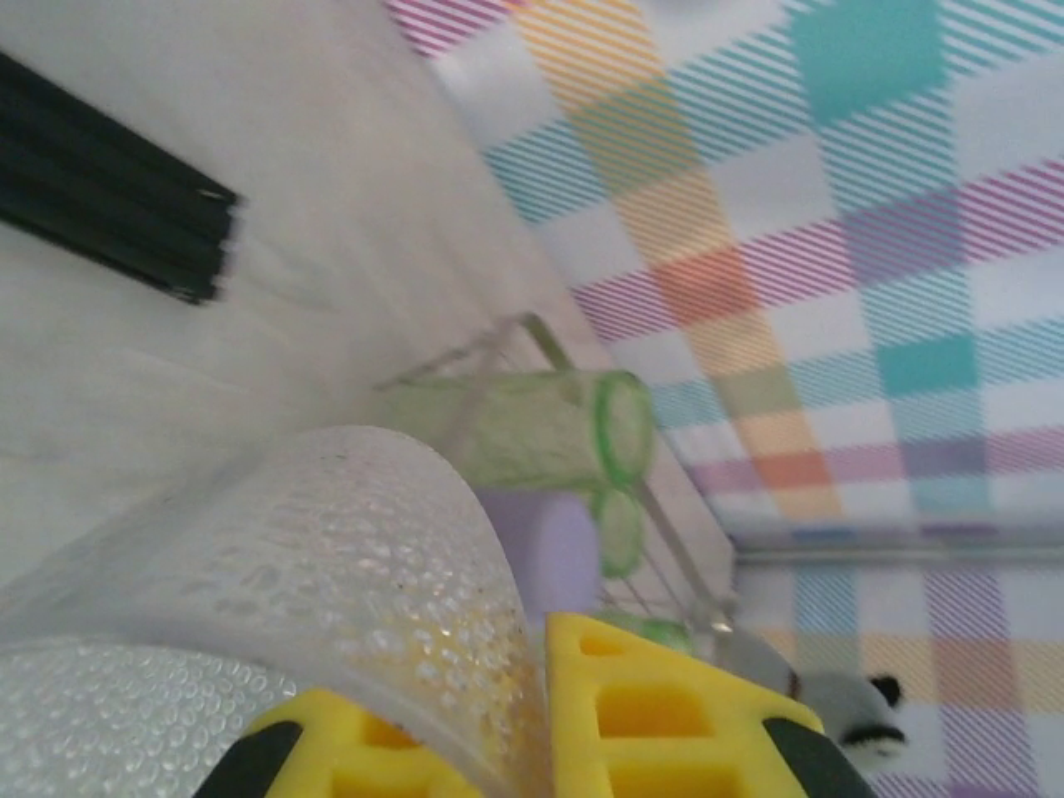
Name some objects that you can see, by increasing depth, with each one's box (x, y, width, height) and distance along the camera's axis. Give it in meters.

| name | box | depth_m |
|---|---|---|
| black plastic object | [0, 53, 238, 251] | 0.266 |
| gray plush toy | [697, 628, 211, 145] | 0.650 |

